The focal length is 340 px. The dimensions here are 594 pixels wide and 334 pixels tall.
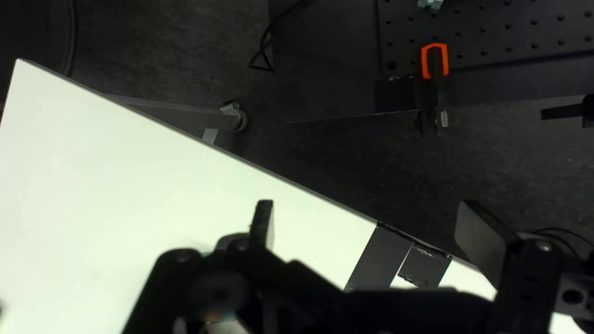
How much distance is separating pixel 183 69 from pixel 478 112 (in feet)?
3.809

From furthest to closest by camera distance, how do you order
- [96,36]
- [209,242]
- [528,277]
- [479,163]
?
[96,36] > [479,163] > [209,242] > [528,277]

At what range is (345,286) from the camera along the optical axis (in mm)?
464

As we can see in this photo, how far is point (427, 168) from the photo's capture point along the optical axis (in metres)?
1.217

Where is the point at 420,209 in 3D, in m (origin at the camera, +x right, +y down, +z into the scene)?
(0.440, 0.149, 1.236)

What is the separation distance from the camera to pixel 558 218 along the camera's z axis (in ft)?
3.697

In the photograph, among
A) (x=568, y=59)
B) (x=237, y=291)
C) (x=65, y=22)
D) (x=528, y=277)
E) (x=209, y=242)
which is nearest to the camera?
(x=528, y=277)

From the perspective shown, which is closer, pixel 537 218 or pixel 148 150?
pixel 148 150

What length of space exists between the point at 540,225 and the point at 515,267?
1.296m

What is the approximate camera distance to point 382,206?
1270 mm

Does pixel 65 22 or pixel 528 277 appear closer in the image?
pixel 528 277

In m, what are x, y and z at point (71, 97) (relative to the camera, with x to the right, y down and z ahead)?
(-0.359, -0.113, 0.538)

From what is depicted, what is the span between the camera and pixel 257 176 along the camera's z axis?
47.9cm

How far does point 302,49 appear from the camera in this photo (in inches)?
17.61

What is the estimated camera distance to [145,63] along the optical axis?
1.486 m

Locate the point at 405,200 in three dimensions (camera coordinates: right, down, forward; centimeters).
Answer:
(39.0, 11.7, 124.7)

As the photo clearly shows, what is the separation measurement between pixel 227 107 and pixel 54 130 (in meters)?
0.785

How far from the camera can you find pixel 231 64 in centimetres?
138.7

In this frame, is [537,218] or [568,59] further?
[537,218]

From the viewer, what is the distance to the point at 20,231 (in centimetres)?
58.3

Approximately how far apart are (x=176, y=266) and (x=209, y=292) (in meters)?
0.016

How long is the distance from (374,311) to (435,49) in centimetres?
38.0

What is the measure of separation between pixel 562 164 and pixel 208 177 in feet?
3.817
